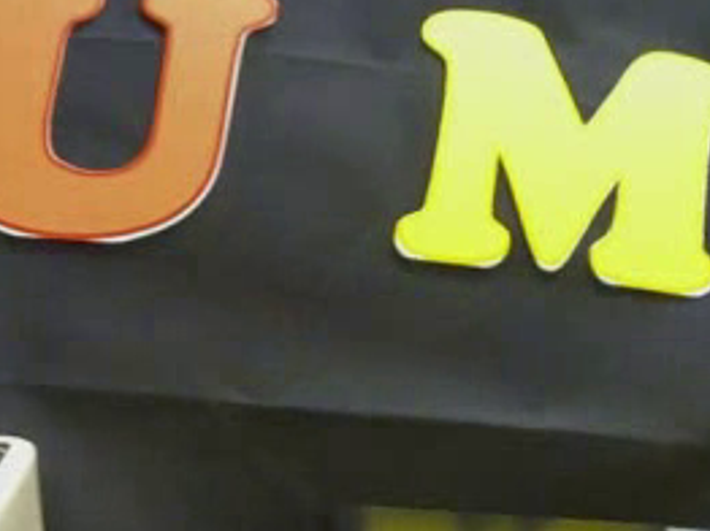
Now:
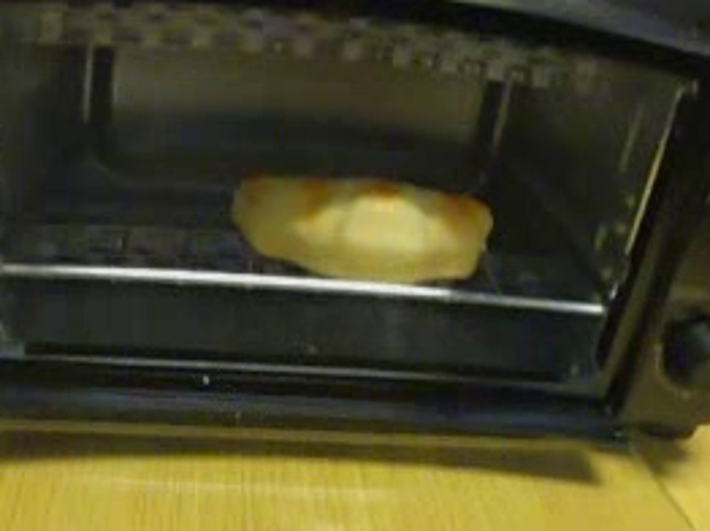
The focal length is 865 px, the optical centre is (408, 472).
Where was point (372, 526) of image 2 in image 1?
out of view
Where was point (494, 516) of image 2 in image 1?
out of view
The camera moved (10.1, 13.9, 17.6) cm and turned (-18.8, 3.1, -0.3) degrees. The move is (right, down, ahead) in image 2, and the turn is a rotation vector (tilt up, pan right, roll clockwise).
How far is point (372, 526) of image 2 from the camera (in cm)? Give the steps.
Match in image 1: out of view, so can't triangulate
Depth ≈ 28.7 cm
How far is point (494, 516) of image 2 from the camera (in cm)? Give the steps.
Match in image 1: out of view, so can't triangulate
Depth ≈ 30.1 cm
